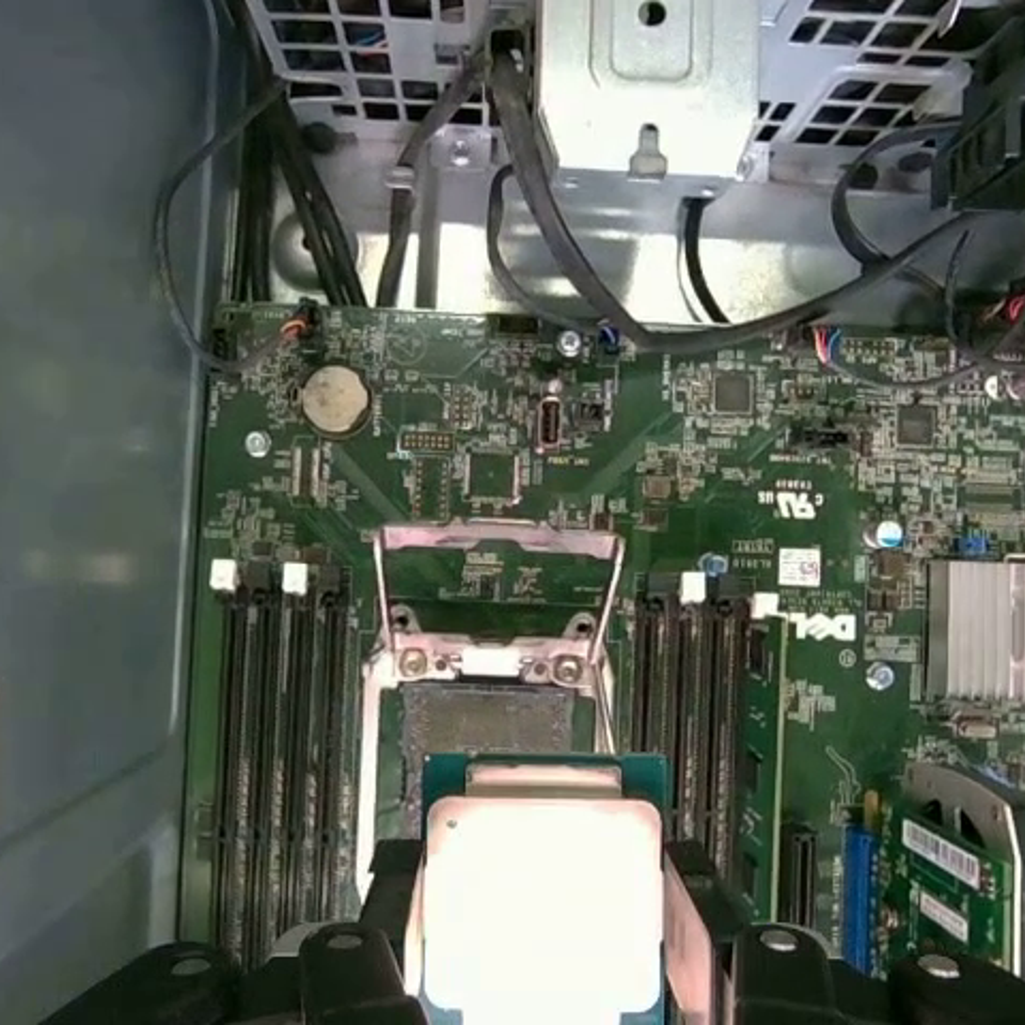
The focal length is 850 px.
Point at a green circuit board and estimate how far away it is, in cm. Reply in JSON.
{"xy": [742, 468], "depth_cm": 26.3}
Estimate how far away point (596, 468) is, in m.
0.262
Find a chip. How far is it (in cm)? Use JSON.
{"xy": [917, 421], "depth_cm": 26.4}
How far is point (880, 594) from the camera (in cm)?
26.2
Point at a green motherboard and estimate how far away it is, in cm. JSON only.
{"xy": [803, 513], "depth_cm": 26.3}
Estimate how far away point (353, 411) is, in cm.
25.6
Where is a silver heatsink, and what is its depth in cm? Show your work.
Position in the image: (1006, 620)
Edges: (1007, 700), (1011, 561)
Apparent span = sqrt((1011 - 1007)^2 + (700 - 561)^2) = 139 px
True span ≈ 4.1 cm
Distance = focal length * true span / apparent span = 850 * 4.1 / 139 = 25.1 cm
